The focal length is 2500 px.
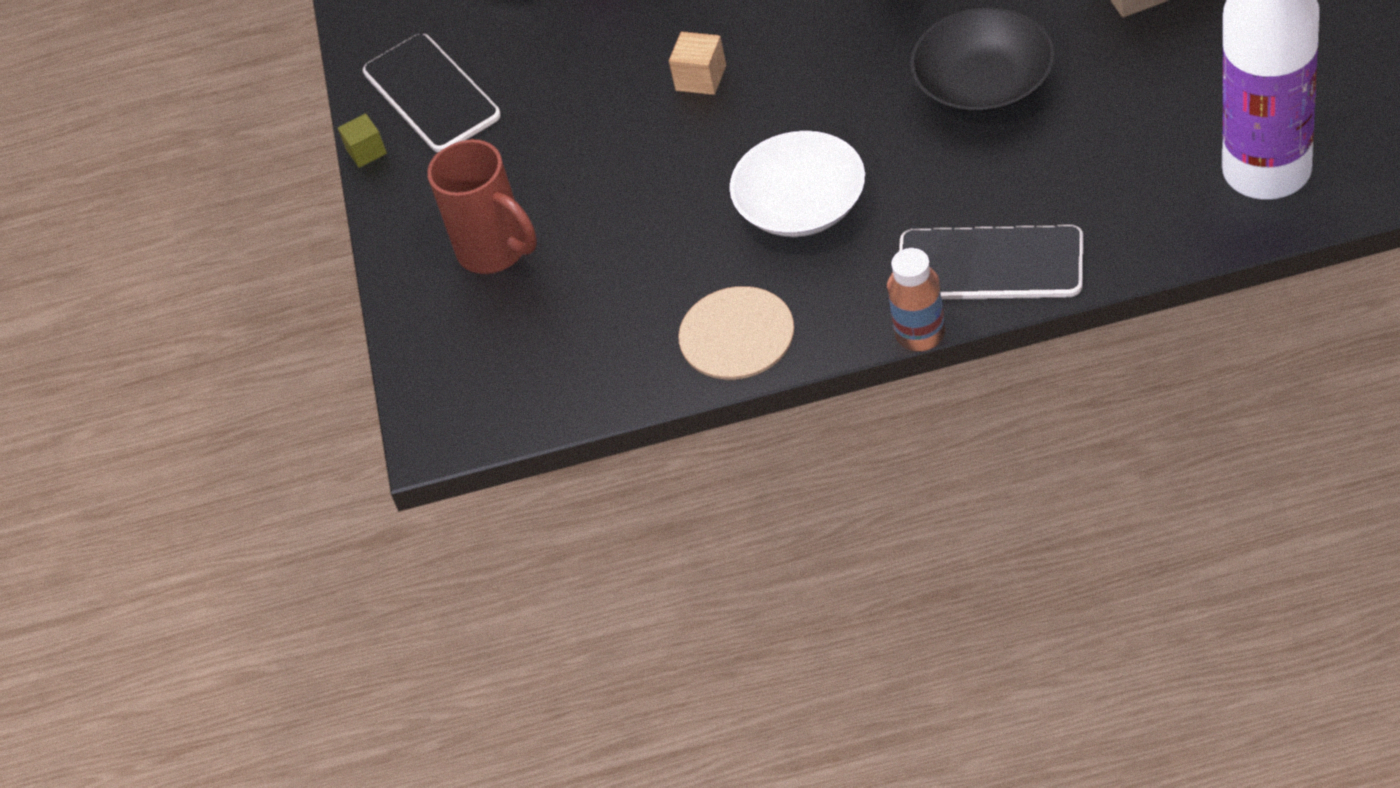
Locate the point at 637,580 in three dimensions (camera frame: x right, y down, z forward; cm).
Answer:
(-7.1, 21.2, 284.9)

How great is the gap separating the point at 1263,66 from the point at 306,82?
1735mm

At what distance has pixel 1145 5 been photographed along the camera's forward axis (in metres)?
2.32

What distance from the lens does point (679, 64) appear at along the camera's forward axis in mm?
2329

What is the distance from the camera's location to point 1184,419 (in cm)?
286.6

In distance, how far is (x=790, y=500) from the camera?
288.4cm

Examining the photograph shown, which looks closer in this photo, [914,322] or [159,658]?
[914,322]

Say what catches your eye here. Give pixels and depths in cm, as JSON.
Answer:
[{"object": "block", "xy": [362, 140], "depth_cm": 234.3}, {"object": "bottle", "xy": [915, 301], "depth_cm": 207.1}]

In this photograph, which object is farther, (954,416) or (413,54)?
(954,416)

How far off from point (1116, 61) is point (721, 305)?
17.39 inches

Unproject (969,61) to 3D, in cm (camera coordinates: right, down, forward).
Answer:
(24.9, -30.8, 231.6)

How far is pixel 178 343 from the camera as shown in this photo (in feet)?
10.45

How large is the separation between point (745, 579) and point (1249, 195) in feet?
2.86

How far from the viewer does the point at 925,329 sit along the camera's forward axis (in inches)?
82.65

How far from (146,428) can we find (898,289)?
1.35 m

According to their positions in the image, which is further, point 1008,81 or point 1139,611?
point 1139,611

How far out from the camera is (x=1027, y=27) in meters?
2.30

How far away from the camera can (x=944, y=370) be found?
2964mm
